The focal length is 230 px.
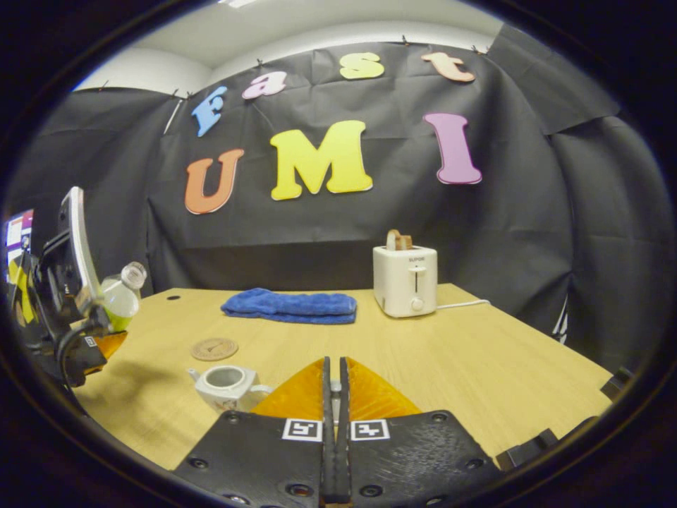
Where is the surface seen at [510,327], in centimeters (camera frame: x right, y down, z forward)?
(33.8, 15.9, 32.3)

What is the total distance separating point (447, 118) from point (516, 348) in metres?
0.780

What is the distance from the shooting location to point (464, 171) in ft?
1.933

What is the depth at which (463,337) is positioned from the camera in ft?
1.091

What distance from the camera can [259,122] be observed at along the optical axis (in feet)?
2.594

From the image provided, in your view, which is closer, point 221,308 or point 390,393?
point 390,393

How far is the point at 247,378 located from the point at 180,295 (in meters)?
0.771

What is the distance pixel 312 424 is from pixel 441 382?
0.238 metres

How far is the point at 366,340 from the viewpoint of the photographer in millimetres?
378

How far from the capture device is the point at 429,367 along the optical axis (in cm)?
26.2

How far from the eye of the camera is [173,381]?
0.210m

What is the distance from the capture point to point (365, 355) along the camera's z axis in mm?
322

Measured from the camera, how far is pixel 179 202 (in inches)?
33.92

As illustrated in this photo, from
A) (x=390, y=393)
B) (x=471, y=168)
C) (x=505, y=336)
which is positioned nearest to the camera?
(x=390, y=393)

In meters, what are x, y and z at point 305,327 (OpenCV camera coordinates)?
(-0.072, 0.179, 0.461)

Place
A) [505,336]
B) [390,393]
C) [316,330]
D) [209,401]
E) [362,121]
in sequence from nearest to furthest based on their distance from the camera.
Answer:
[390,393] < [209,401] < [505,336] < [316,330] < [362,121]

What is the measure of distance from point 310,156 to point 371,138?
0.230 meters

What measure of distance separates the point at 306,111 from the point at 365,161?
380 mm

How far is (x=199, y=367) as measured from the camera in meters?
0.264

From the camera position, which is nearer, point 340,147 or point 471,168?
point 471,168

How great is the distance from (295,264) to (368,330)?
1.373 ft

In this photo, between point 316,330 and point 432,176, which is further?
point 432,176

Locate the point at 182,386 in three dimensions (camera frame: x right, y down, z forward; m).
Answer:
(-0.221, 0.209, 0.204)
